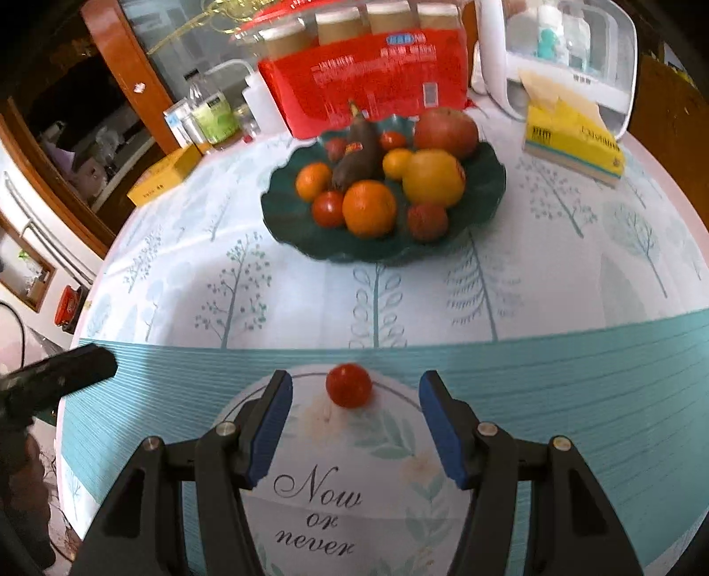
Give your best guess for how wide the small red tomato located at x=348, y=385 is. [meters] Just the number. 0.028
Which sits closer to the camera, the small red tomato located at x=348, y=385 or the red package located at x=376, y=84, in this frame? small red tomato
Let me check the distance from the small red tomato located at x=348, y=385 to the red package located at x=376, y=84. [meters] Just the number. 0.364
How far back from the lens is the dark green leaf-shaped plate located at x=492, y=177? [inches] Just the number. 8.2
